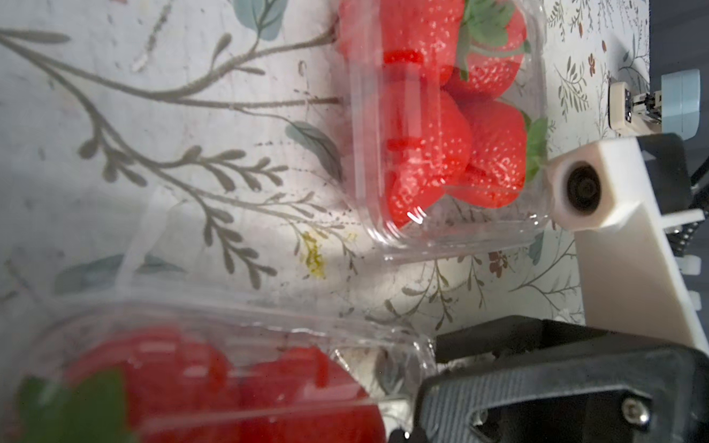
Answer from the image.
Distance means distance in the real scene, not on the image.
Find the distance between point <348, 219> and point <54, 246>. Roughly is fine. 3 inches
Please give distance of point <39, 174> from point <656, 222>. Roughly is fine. 7 inches
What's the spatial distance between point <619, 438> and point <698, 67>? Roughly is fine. 22 inches
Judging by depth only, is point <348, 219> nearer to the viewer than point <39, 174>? No
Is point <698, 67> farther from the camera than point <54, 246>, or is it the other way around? Point <698, 67>
